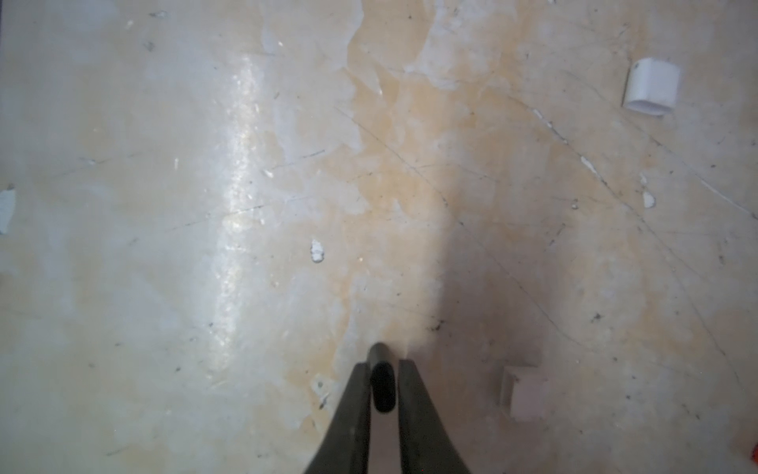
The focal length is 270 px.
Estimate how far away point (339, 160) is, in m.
0.100
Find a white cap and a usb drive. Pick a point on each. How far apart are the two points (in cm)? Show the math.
White cap: at (652, 87), depth ≈ 10.6 cm
Usb drive: at (381, 385), depth ≈ 9.1 cm
Difference across the image ≈ 15.0 cm
Depth difference = 10.6 − 9.1 = 1.5 cm
Straight-line distance = √(difference across the image² + depth difference²) = √(15.0² + 1.5²) = 15.1 cm
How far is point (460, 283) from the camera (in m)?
0.110
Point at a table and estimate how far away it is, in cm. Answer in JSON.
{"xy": [164, 204], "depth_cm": 9.4}
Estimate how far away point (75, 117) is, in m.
0.089
